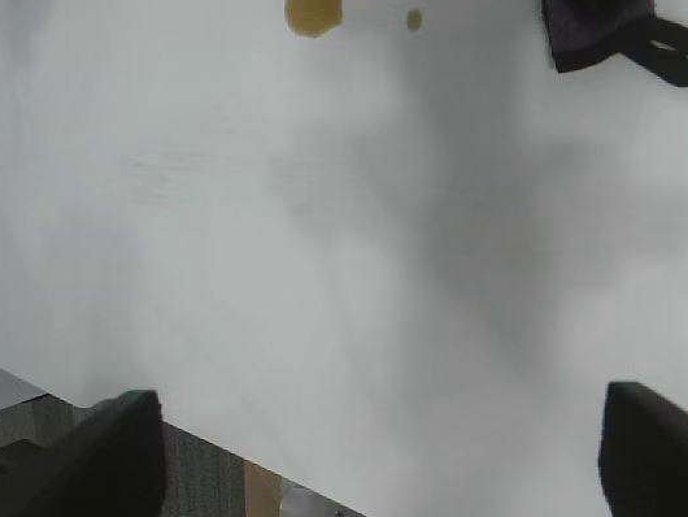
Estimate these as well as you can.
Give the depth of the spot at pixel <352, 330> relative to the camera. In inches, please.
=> 14.1
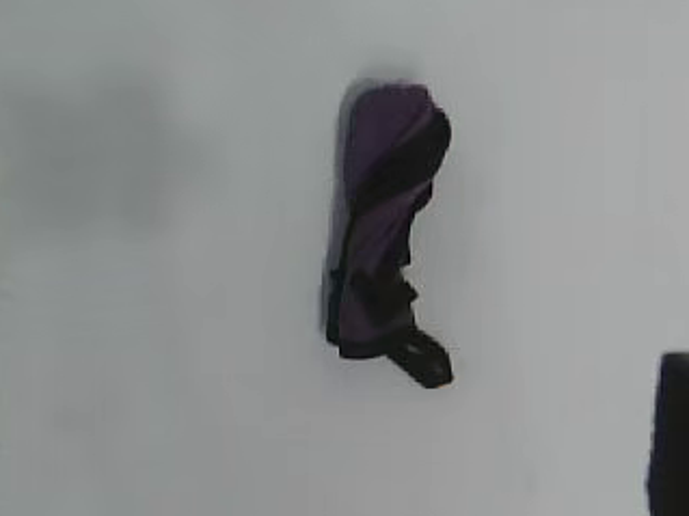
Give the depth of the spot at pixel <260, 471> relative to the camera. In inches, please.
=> 19.4
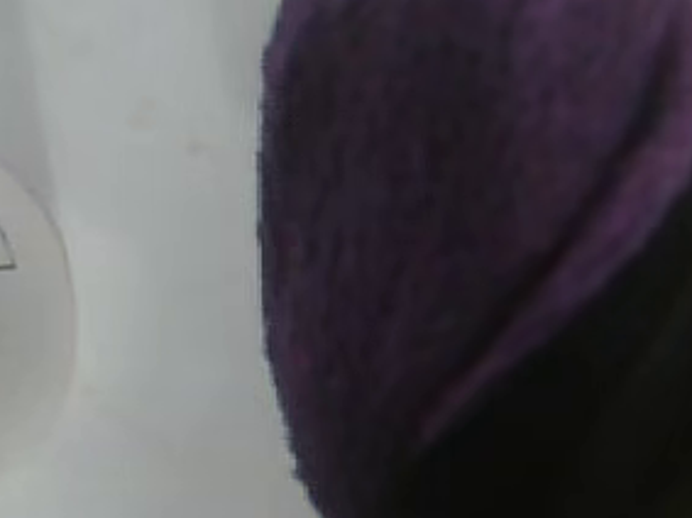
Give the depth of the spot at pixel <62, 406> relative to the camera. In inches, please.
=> 6.9
